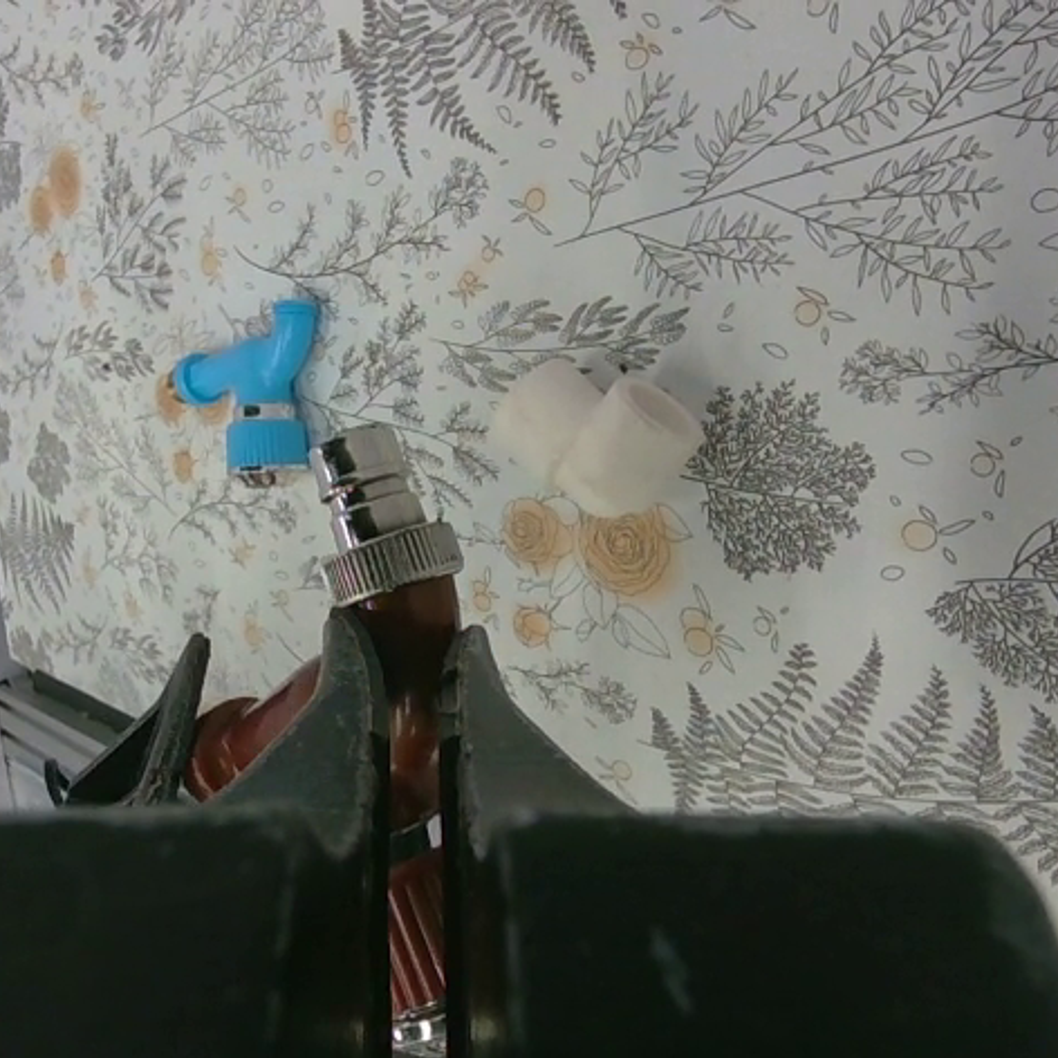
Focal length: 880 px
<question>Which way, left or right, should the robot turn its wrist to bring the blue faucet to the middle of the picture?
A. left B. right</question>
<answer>A</answer>
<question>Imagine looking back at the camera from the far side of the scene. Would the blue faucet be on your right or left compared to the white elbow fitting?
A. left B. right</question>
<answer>B</answer>
